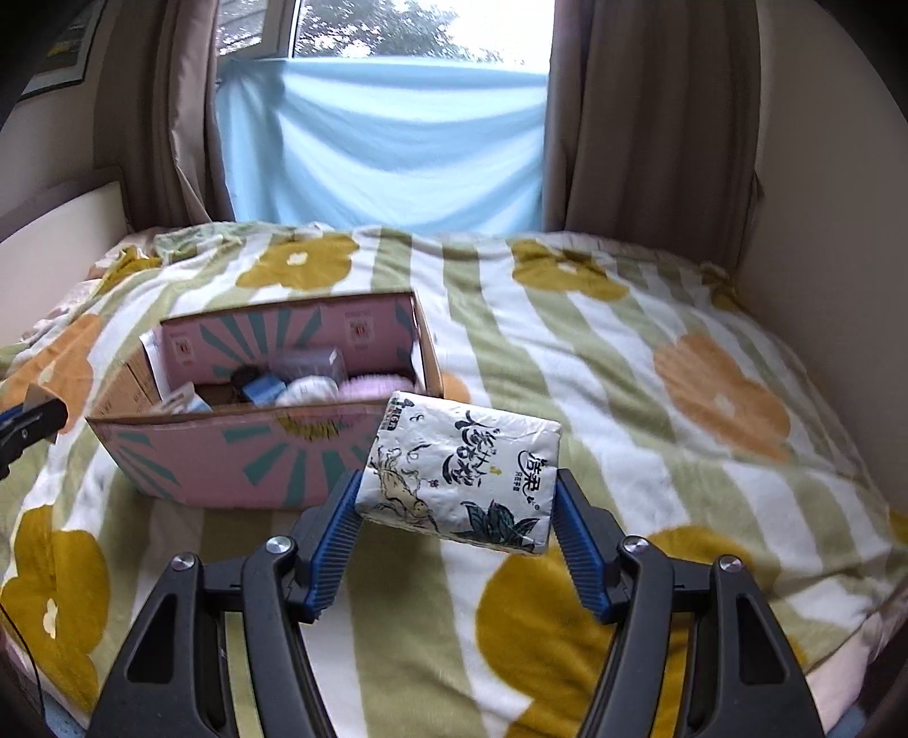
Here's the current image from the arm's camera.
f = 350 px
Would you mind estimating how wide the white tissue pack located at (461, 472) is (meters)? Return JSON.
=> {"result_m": 0.060}
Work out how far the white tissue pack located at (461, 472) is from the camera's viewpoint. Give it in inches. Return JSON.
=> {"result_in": 4.2}
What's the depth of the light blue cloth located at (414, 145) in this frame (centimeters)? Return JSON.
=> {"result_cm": 88.1}
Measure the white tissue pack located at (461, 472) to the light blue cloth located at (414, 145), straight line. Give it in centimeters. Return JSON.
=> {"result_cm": 110.3}
